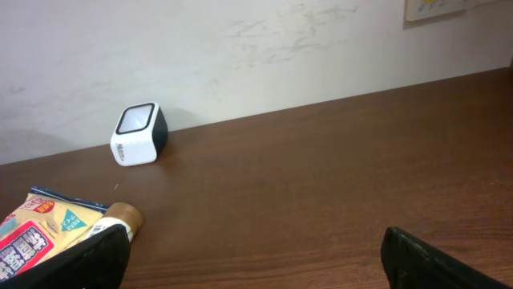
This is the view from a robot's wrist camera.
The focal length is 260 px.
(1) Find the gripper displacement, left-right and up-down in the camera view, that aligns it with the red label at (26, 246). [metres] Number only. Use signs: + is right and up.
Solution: (-0.251, -0.148)
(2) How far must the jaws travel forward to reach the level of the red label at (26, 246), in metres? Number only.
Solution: 0.137
